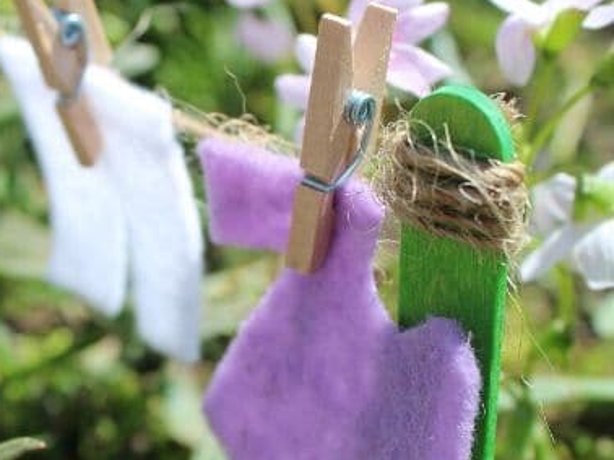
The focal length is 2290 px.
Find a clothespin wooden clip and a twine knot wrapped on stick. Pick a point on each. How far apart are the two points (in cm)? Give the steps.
Clothespin wooden clip: at (338, 124), depth ≈ 20.3 cm
Twine knot wrapped on stick: at (452, 189), depth ≈ 19.5 cm
Gap in the image plane ≈ 1.1 cm
Depth gap = 20.3 − 19.5 = 0.8 cm
Distance = √(gap in the image plane² + depth gap²) = √(1.1² + 0.8²) = 1.4 cm
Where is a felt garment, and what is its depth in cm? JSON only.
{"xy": [337, 382], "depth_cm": 21.5}
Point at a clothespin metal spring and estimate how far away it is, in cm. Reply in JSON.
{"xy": [363, 122], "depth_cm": 20.3}
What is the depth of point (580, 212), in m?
0.225
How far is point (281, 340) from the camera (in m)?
0.219
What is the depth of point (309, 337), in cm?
21.6
